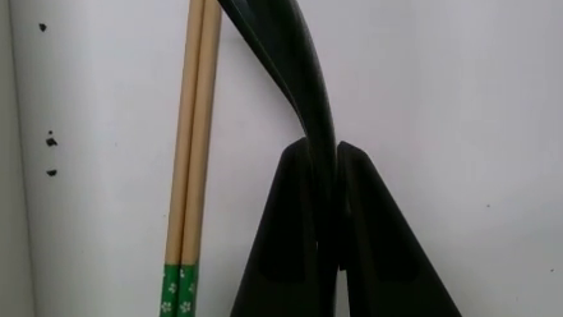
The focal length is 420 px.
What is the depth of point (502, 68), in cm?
18.9
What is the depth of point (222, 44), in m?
0.18
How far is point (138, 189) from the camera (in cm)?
18.3
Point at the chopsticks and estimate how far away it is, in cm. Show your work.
Position in the image: (193, 128)
Edges: (173, 179), (204, 182)
Span in the image = √((204 − 173)² + (182 − 179)²) = 31 px
Actual span ≈ 1.4 cm
Distance = focal length × actual span / span in the image = 420 × 1.4 / 31 = 19.0 cm
